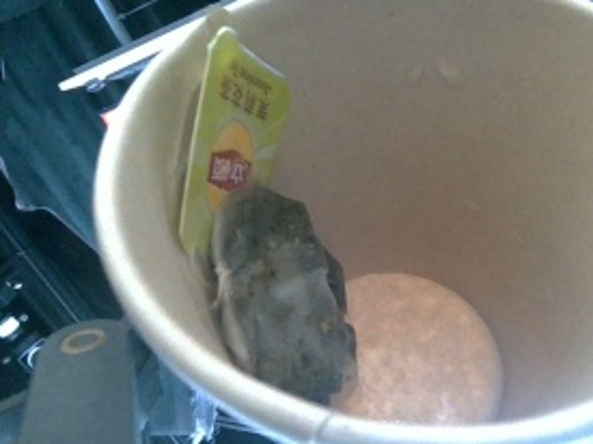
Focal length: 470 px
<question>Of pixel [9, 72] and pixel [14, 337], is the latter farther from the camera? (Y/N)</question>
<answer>N</answer>
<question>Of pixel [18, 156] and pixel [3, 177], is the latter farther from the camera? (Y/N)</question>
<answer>N</answer>
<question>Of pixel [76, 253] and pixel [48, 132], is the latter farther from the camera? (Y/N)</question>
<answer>Y</answer>
